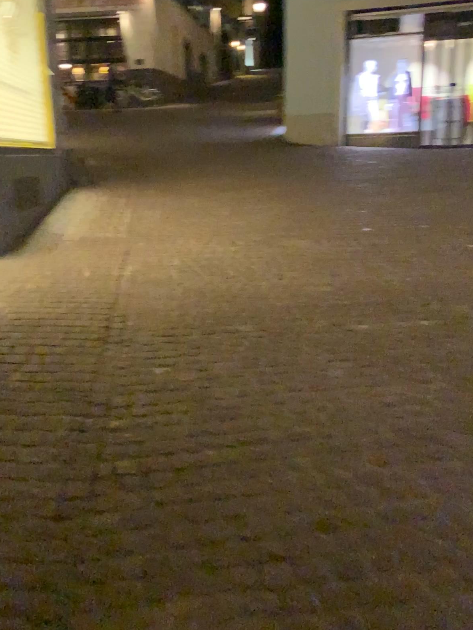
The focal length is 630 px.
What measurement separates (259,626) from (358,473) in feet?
2.58

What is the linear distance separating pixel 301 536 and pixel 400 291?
257 cm

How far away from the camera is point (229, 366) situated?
3209 mm

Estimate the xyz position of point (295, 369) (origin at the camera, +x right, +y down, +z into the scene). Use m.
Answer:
(0.29, 0.27, 3.16)

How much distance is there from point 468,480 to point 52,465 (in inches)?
60.0

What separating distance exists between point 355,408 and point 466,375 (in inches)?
26.3

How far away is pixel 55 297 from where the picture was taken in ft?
13.7

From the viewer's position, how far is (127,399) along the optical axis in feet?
9.48

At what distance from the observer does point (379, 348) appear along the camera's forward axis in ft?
11.1

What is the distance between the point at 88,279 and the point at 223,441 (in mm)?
2365

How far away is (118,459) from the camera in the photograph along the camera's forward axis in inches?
95.7

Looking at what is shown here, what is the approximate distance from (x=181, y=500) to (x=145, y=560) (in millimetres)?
307

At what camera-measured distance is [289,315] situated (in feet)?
12.7

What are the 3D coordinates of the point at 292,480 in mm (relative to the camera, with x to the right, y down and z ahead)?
(201, 595, 2278)

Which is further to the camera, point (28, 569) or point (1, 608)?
point (28, 569)

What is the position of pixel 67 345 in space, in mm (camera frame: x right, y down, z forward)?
(-917, 165, 3435)

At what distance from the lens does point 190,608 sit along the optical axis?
1719 millimetres

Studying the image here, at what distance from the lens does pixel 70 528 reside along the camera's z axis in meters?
2.04

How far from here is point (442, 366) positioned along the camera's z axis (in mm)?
3159
